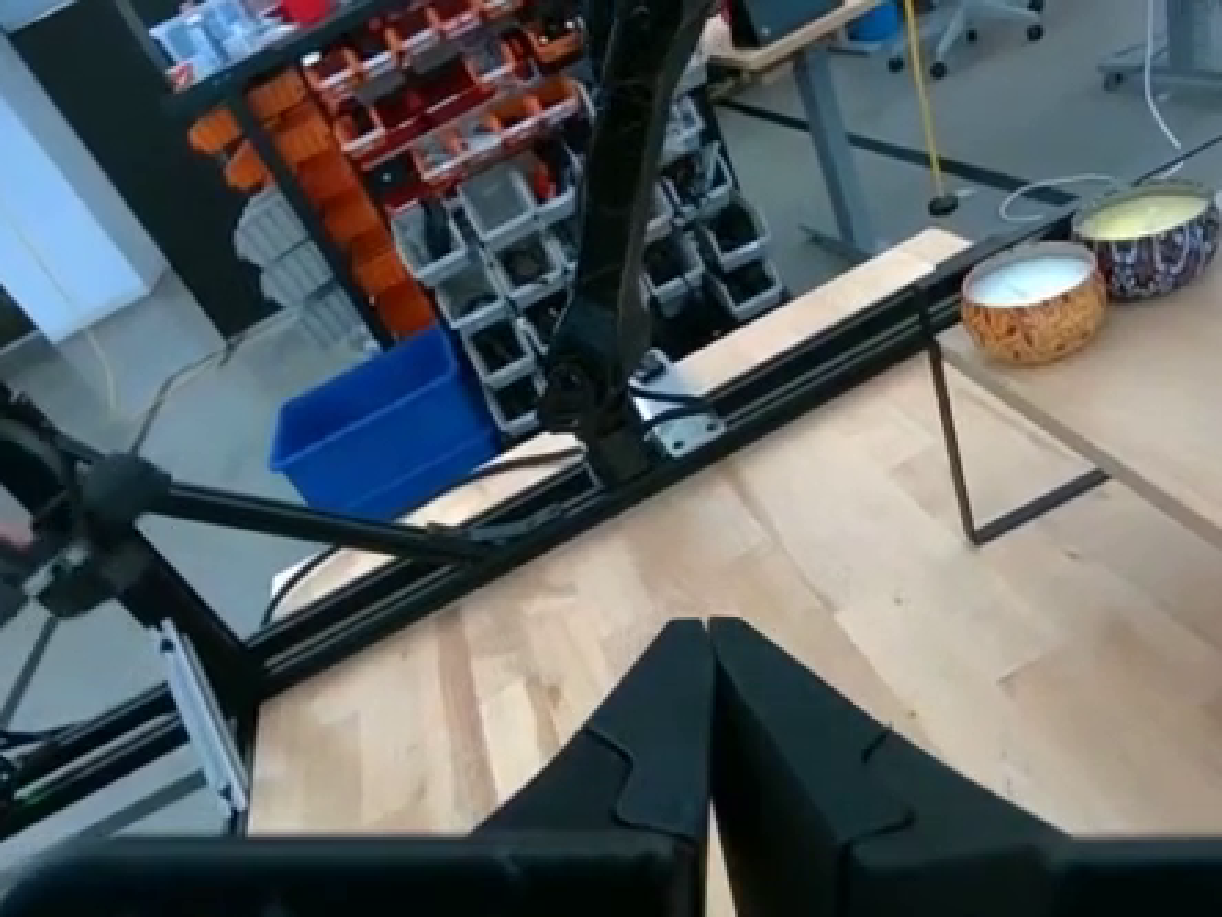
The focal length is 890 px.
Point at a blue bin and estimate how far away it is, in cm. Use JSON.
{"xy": [386, 436], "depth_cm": 222.1}
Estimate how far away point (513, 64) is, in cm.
206.2
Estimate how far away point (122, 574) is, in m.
0.627
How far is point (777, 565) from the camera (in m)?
0.604
